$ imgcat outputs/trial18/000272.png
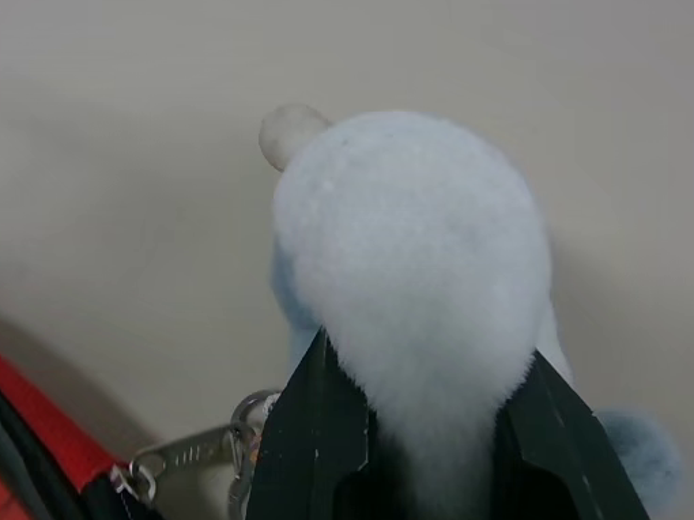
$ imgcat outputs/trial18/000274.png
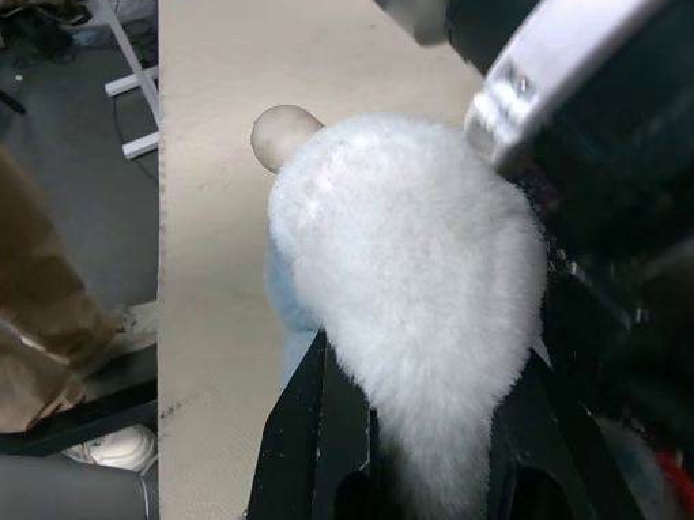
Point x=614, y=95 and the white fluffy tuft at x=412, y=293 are 0.032 meters apart.
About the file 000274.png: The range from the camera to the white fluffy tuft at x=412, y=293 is 0.064 meters.
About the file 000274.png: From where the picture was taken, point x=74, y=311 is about 0.883 meters away.
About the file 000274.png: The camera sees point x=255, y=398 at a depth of 0.146 meters.
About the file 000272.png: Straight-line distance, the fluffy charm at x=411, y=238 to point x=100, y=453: 0.092 meters.
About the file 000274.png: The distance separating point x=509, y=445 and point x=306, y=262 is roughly 0.033 meters.
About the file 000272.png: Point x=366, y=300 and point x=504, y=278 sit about 0.017 meters from each other.
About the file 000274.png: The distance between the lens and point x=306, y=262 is 0.071 meters.
